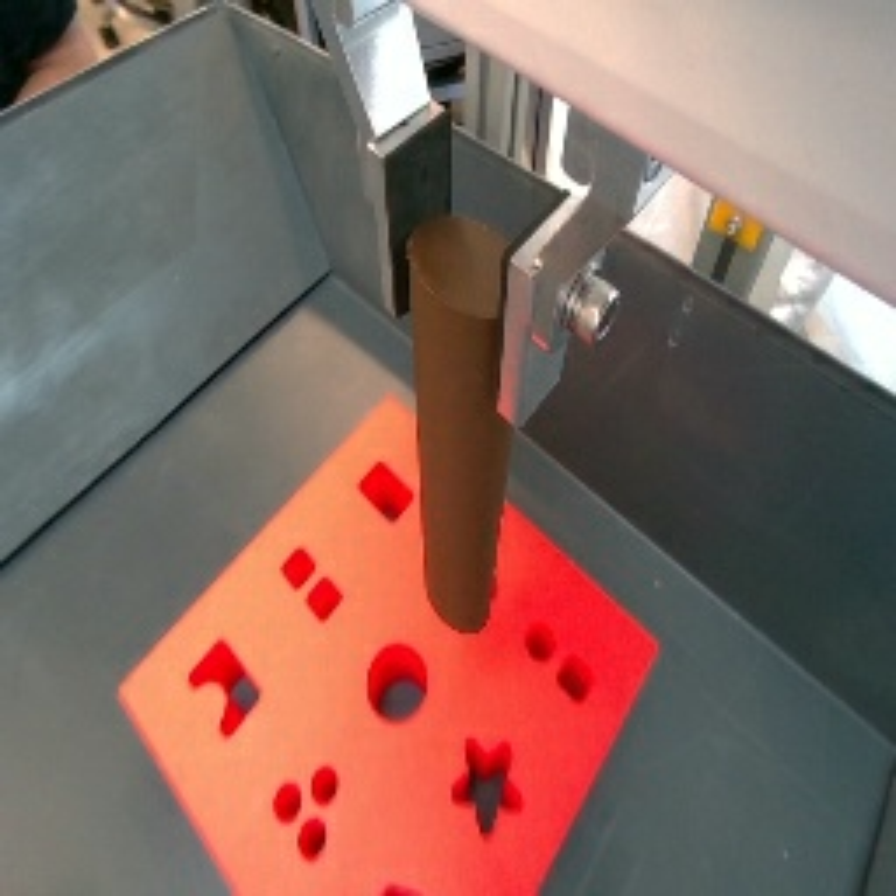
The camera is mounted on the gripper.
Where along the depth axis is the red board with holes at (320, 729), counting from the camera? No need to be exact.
31 centimetres
